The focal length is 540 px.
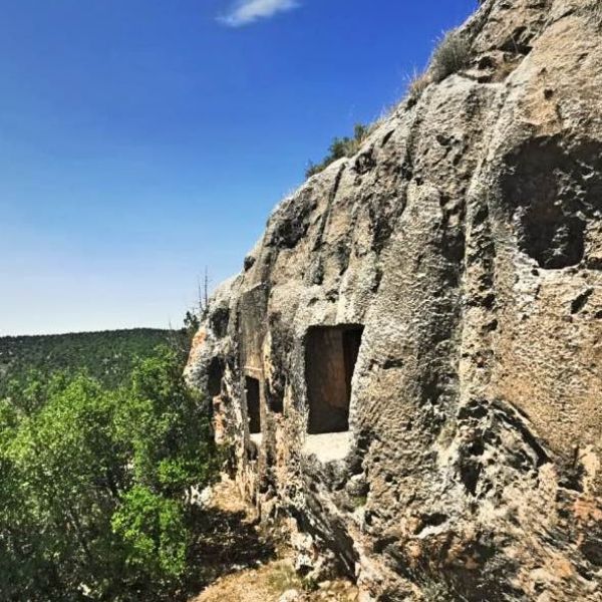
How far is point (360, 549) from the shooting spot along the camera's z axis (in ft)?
21.0

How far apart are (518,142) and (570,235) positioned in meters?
0.92

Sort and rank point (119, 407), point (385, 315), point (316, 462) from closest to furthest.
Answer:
point (385, 315)
point (316, 462)
point (119, 407)

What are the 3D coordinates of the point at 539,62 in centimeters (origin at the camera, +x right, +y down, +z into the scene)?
(207, -207, 467)

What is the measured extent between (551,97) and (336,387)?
5.20m

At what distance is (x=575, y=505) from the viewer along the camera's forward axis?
405 cm

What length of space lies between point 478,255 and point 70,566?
29.2 feet

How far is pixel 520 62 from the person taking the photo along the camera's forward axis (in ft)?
18.3

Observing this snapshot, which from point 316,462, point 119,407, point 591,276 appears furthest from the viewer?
point 119,407

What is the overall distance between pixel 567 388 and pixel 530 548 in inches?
56.3

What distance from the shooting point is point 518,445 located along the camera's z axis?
15.0ft

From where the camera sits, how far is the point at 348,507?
262 inches

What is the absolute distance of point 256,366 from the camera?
11.4 meters

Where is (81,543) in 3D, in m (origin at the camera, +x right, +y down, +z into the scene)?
(-4.03, 4.45, 9.86)

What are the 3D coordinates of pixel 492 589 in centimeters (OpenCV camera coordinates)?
(172, 260, 484)

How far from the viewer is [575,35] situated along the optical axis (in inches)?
174

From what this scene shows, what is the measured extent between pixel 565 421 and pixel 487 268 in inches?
62.6

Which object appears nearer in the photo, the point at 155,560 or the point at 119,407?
the point at 155,560

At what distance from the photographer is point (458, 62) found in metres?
6.16

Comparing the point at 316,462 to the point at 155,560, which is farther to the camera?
the point at 155,560

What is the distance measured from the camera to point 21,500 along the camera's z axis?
358 inches

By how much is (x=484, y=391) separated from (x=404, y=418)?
102 cm

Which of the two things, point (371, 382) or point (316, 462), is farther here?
point (316, 462)
